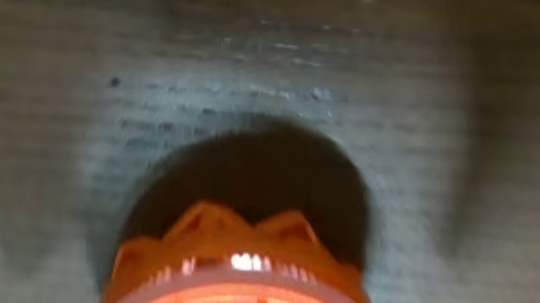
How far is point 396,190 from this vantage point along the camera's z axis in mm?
102

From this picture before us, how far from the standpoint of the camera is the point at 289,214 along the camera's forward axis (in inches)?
3.97

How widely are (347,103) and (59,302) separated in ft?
0.21

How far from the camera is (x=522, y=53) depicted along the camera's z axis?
92 mm

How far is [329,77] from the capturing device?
3.61 inches

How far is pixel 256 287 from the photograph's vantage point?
81 mm

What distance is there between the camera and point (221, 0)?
85 mm

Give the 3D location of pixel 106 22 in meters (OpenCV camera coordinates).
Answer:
(-0.024, -0.019, 0.085)

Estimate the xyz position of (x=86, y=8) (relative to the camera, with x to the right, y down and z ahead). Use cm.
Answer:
(-2.6, -2.1, 8.4)

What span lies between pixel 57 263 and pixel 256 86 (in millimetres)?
50

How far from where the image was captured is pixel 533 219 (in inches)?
4.18

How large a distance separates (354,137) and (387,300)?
0.04 meters

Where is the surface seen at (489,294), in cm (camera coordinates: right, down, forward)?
(4.1, 2.7, 11.4)

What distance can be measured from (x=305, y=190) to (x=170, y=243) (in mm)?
24

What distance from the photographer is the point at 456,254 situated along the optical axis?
0.356 feet

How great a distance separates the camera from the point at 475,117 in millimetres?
96
